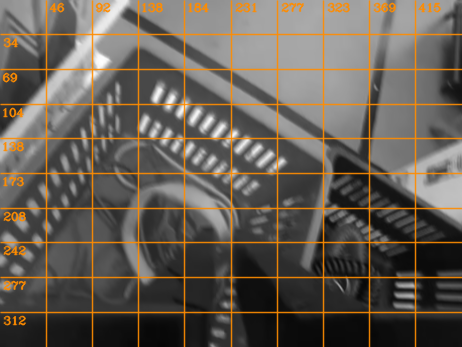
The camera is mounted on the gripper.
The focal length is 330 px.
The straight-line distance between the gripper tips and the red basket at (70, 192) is 83mm.
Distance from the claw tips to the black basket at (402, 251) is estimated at 158mm.
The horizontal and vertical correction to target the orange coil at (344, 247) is 78mm right and 49mm down.
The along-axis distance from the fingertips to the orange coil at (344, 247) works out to 74mm.
